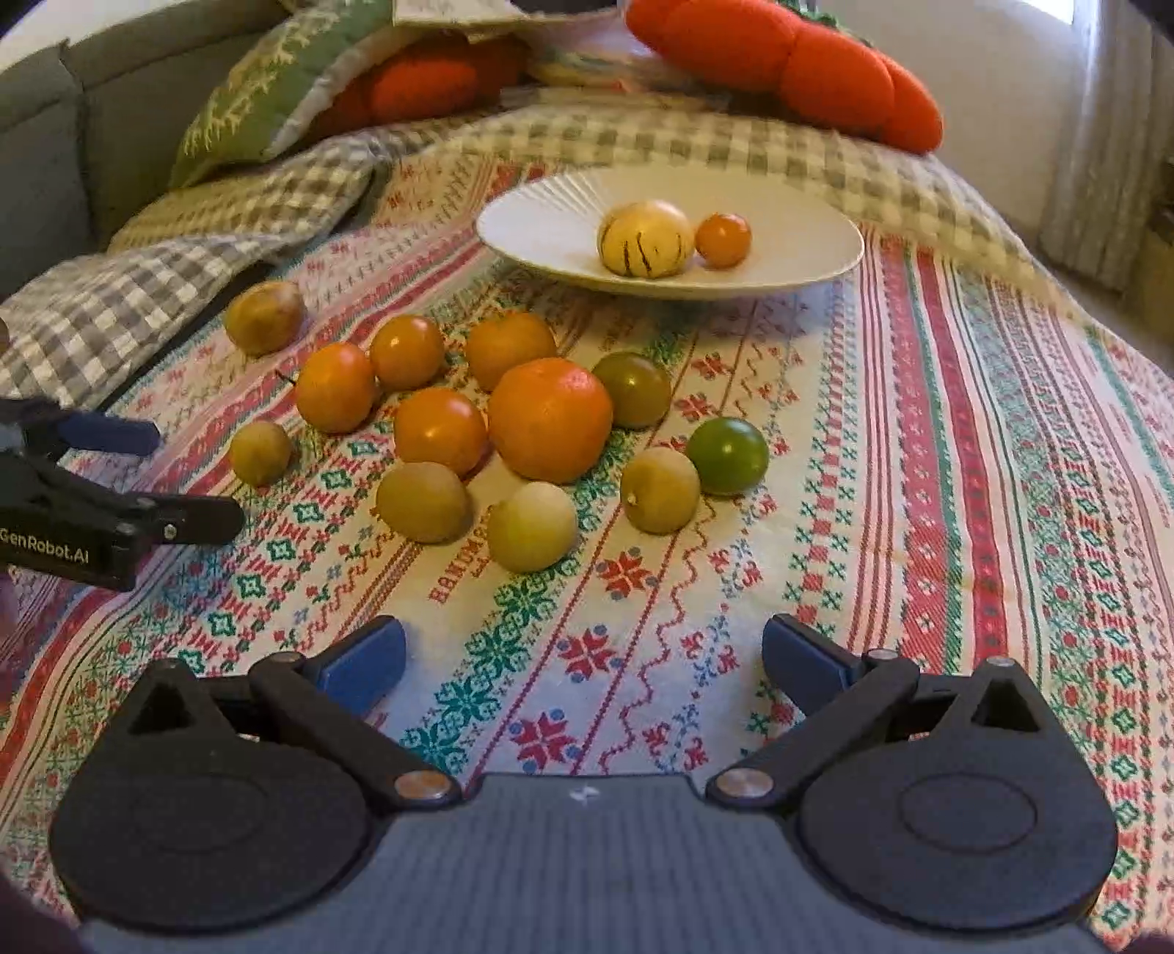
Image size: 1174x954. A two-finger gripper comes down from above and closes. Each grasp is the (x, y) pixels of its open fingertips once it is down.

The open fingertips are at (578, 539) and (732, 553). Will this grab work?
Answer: No

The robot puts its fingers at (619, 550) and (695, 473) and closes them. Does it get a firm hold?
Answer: Yes

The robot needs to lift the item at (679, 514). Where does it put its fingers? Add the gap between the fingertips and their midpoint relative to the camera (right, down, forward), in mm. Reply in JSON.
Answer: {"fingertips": [[586, 501], [731, 514]], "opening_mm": 47, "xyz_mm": [25, 3, 175]}

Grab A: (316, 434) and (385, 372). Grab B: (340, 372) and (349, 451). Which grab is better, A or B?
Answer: B

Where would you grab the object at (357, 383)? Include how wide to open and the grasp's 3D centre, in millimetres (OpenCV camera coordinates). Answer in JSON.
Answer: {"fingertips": [[284, 412], [412, 392]], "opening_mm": 63, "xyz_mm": [-103, -42, 220]}

